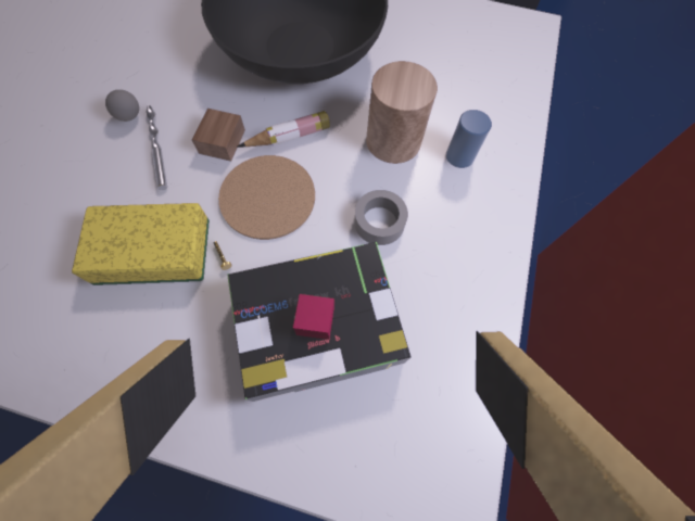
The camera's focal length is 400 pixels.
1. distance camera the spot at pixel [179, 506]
I'd say 79.8 cm.
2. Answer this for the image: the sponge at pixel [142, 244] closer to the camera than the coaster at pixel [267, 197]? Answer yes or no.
Yes
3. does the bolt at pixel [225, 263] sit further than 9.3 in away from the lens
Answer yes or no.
Yes
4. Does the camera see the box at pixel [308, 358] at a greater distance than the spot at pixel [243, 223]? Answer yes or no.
No
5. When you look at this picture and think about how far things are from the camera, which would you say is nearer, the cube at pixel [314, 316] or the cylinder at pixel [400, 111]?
The nearer one is the cube.
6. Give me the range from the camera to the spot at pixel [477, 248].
Depth: 36.6 cm.
